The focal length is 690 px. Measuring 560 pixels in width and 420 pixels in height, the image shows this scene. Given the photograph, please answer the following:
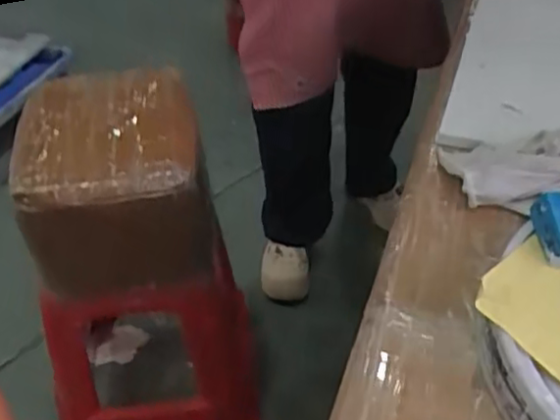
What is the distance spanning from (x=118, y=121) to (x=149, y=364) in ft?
2.185

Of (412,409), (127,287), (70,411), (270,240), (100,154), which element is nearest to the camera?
(412,409)

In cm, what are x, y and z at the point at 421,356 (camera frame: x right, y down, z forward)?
(9.9, 10.2, 48.0)

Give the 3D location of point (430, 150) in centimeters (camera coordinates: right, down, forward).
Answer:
(14.7, -5.8, 67.2)

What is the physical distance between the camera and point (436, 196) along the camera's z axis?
60.0 cm

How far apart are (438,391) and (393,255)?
5.34 inches

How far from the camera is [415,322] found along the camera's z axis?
49.3cm

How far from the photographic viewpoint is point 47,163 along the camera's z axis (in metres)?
0.937

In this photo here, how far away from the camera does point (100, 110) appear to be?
39.90 inches

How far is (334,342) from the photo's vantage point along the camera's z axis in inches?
58.63

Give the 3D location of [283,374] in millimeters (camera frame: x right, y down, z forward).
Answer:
(7, 290, 1211)

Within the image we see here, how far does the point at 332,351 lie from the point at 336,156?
55.4 centimetres

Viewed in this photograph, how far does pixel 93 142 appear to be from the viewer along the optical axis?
0.955 meters

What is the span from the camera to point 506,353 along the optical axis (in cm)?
43.3

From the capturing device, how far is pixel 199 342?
1.164m

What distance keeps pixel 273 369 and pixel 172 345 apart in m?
0.330

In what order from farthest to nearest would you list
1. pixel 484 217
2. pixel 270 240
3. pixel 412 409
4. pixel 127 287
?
pixel 270 240 > pixel 127 287 > pixel 484 217 > pixel 412 409

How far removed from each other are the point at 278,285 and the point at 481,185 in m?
1.009

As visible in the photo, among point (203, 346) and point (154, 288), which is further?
point (203, 346)

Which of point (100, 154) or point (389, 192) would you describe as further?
point (389, 192)

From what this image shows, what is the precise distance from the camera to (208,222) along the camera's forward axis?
1.055 meters

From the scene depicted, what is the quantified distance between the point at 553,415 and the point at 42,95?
0.919 m

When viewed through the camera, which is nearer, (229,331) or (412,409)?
(412,409)
